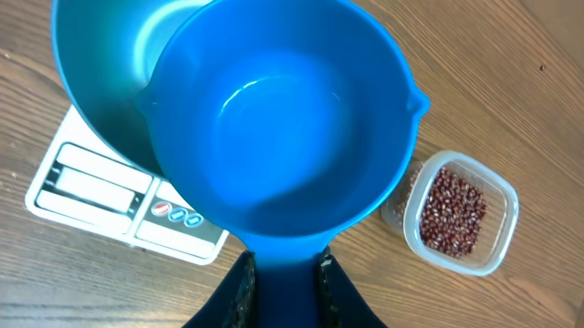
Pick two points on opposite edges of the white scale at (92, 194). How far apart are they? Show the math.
Physical size ≈ 12.7 cm
Edges: (46, 154), (175, 257)
Apparent size = √((175 - 46)² + (257 - 154)²) = 165 px
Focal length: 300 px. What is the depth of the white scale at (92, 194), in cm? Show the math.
Depth = focal length × physical size / apparent size = 300 × 12.7 / 165 = 23.1 cm
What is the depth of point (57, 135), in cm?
21.6
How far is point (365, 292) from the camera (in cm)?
36.6
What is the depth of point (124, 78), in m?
0.204
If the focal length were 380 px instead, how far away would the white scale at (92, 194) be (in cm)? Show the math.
Depth = focal length × physical size / apparent size = 380 × 12.7 / 165 = 29.2 cm
